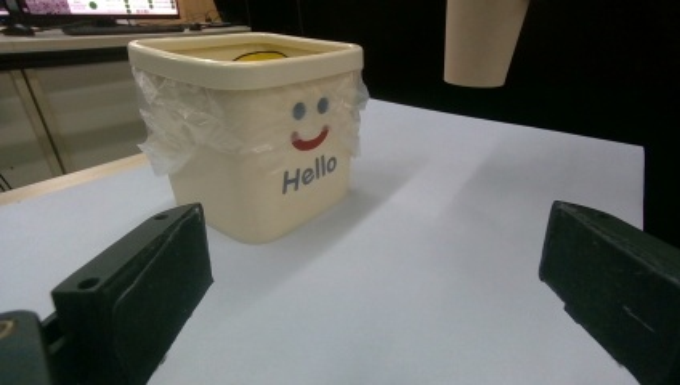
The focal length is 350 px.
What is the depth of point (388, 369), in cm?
19.4
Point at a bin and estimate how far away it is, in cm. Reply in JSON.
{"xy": [254, 98], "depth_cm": 23.8}
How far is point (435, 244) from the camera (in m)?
0.297
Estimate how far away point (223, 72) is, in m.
0.226
